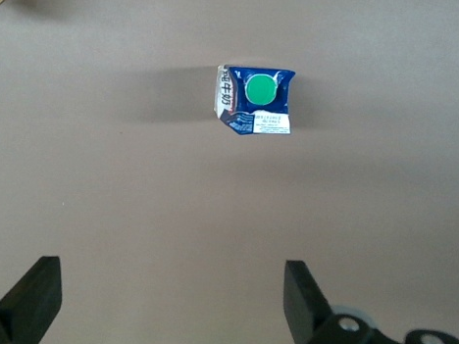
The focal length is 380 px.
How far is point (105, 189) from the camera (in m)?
0.62
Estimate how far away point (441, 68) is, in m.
0.59
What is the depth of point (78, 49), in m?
0.58
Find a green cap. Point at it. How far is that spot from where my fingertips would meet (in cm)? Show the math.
Where the fingertips would meet: pixel (173, 281), depth ≈ 16.4 cm
Green cap: pixel (260, 88), depth ≈ 39.1 cm
Ahead = object depth - fingertip depth = 39.1 - 16.4 = 22.7 cm
Right of the fingertips ≈ 7.5 cm
Down from the fingertips ≈ -11.2 cm
Straight-line distance = √(ahead² + right² + down²) = √(22.7² + 7.5² + (-11.2)²) = 26.4 cm
